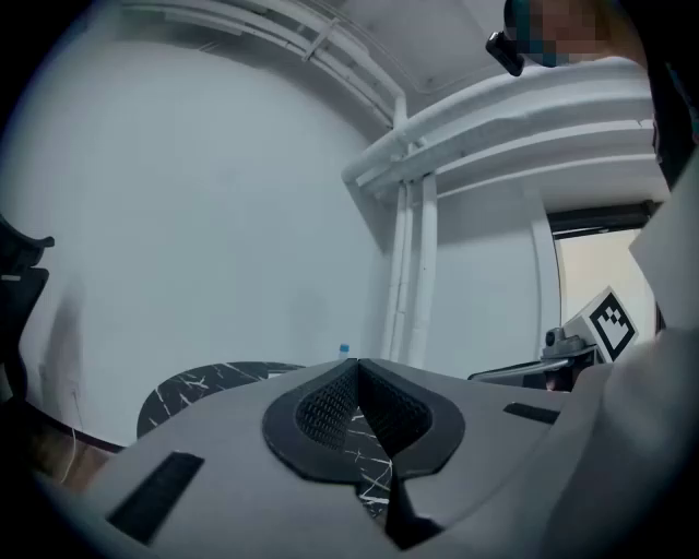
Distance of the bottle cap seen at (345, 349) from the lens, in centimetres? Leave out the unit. 51.3
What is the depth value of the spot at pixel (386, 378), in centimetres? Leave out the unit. 7.9
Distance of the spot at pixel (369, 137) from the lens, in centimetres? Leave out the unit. 136.0
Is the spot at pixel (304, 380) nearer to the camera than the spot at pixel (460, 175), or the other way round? spot at pixel (304, 380)
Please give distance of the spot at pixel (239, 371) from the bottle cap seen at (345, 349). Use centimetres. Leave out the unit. 47.4
